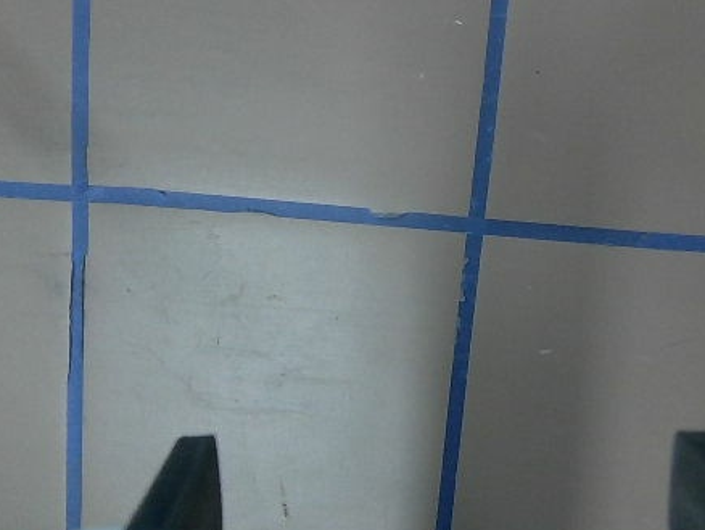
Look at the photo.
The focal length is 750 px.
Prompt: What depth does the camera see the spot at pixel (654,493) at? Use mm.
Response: 468 millimetres

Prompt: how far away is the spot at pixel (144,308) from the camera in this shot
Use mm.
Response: 475 millimetres

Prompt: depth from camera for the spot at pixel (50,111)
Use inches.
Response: 18.1 inches

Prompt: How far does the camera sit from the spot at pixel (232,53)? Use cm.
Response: 44.6 centimetres

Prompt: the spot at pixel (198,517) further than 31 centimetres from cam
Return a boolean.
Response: false

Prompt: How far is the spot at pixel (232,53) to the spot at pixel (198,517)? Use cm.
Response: 35.9 centimetres

